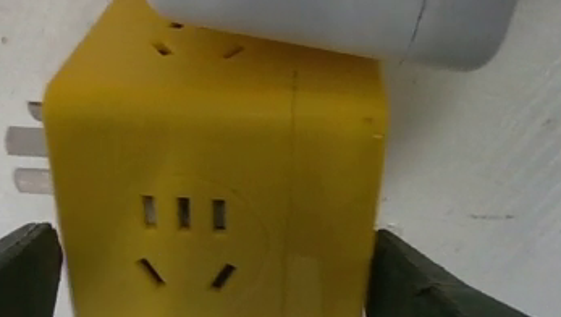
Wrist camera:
### How far from the camera would you say the spot at column 493, row 180 is?
187 mm.

### Which lies at a shorter distance from the camera: the spot at column 443, row 88 or the spot at column 438, row 298?
The spot at column 438, row 298.

### I'd like to know the distance between the spot at column 443, row 88 and the spot at column 438, row 298.
83 mm.

### please estimate depth for the spot at column 408, row 88
174 mm.

### distance from camera to the spot at column 523, row 115?
177 mm.

